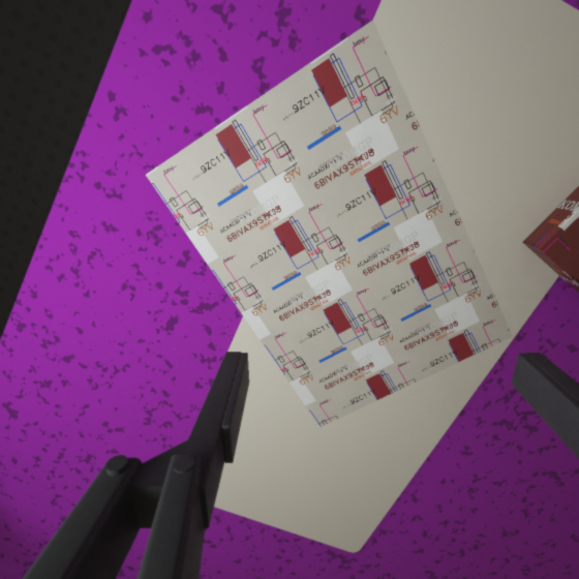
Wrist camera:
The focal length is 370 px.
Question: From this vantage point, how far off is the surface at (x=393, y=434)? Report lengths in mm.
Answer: 393 mm.

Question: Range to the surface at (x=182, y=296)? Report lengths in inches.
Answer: 13.6 in.

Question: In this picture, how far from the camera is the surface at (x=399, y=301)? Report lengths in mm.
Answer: 342 mm.

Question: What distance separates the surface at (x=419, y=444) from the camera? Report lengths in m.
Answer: 0.396 m.

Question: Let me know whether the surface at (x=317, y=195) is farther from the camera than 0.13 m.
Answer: Yes.

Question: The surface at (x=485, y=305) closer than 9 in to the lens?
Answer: No.

